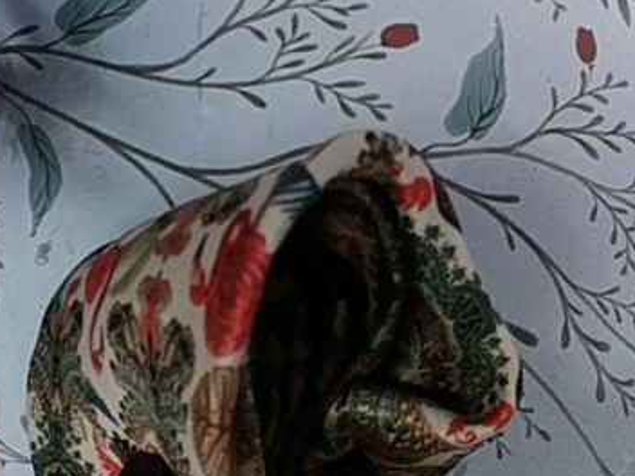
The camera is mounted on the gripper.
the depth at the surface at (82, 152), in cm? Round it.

14

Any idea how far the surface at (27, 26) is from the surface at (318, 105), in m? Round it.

0.08

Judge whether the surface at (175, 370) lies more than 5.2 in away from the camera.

No

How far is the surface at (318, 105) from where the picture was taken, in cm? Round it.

14

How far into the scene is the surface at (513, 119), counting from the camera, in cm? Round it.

14

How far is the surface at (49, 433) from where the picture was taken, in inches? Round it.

4

